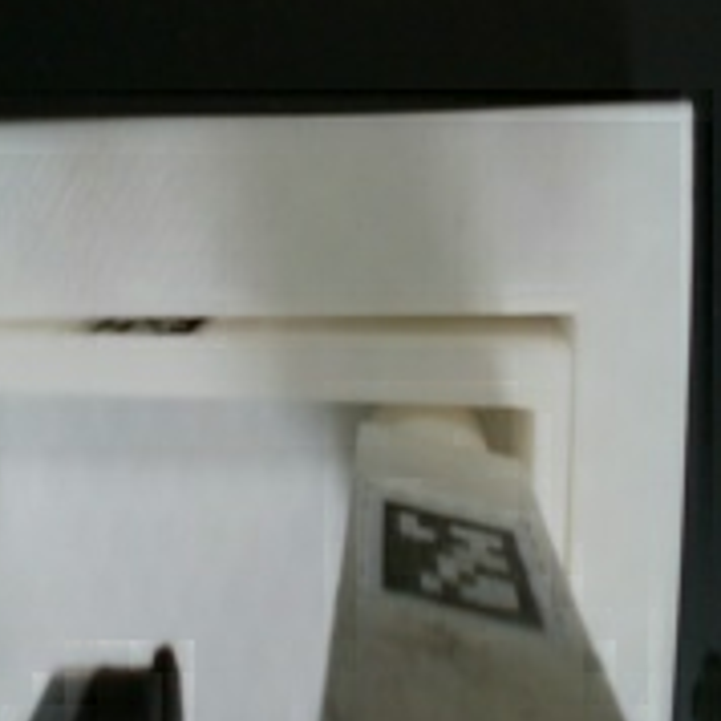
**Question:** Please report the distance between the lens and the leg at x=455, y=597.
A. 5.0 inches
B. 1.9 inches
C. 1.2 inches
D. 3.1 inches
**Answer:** D

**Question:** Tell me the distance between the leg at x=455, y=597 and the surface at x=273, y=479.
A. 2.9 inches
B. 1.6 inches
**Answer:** A

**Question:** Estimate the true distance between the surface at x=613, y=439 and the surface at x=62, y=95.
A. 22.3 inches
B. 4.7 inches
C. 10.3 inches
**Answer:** B

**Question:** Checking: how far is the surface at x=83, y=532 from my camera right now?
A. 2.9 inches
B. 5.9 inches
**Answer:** B

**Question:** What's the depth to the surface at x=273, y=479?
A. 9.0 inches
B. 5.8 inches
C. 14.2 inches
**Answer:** B

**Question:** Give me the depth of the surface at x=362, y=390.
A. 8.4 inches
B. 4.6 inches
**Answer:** B

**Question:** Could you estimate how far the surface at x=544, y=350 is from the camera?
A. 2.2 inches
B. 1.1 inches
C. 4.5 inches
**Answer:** C

